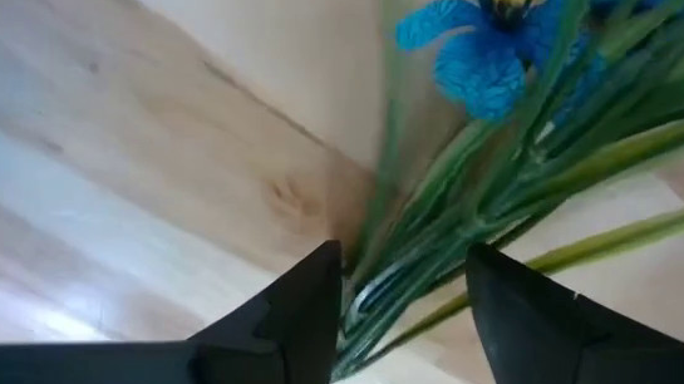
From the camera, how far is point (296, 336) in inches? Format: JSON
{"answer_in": 2.5}
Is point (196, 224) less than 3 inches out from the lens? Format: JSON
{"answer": false}
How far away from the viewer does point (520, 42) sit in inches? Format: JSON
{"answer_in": 3.4}
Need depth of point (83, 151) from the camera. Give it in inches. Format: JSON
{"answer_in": 4.3}
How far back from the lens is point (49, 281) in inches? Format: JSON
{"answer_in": 5.0}
